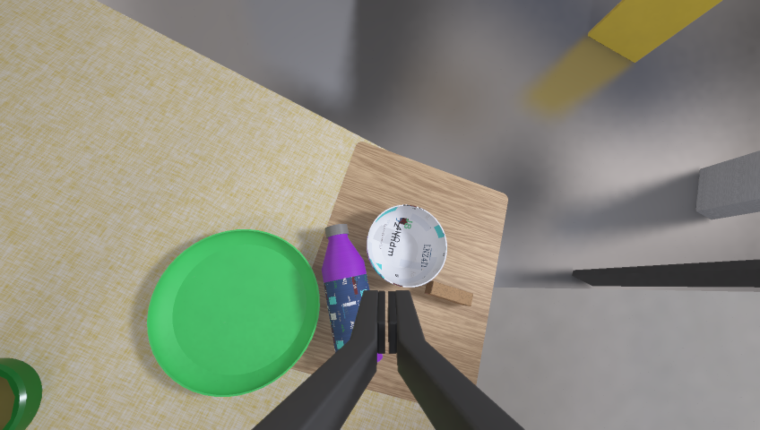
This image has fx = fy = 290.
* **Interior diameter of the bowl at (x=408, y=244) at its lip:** 106 millimeters
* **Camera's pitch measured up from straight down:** 17°
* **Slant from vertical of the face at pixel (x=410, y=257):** 89°
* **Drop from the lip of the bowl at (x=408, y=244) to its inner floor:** 43 millimeters
